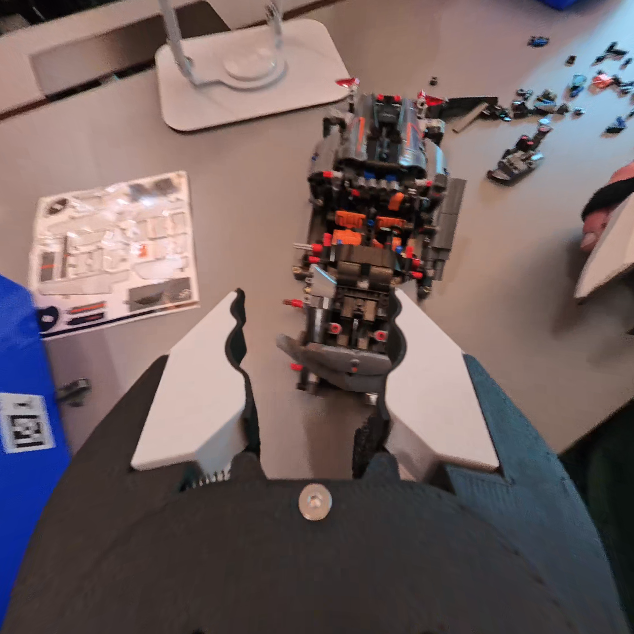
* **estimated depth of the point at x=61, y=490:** 5.4 cm
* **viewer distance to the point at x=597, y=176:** 27.2 cm
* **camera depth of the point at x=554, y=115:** 30.2 cm
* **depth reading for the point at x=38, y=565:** 4.5 cm
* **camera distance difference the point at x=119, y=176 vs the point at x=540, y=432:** 9.0 cm
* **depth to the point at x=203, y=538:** 4.5 cm
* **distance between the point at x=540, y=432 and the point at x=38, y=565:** 26.4 cm
